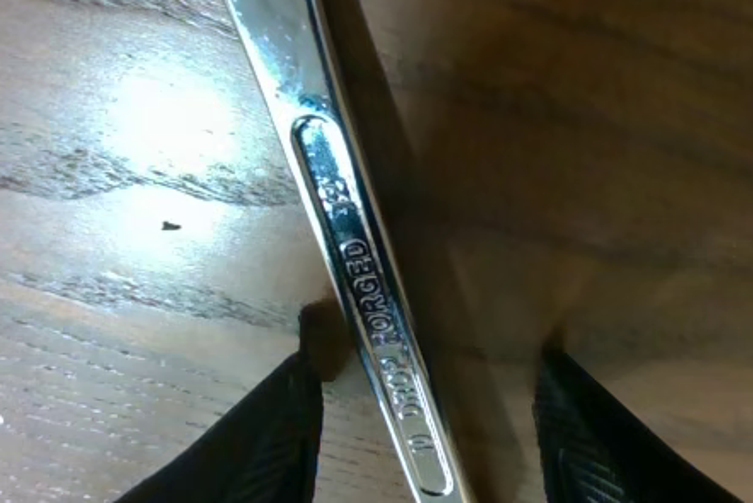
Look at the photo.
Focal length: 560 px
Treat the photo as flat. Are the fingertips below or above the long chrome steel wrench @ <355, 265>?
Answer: Below.
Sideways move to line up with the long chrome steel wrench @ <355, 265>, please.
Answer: Left by 0.010 m.
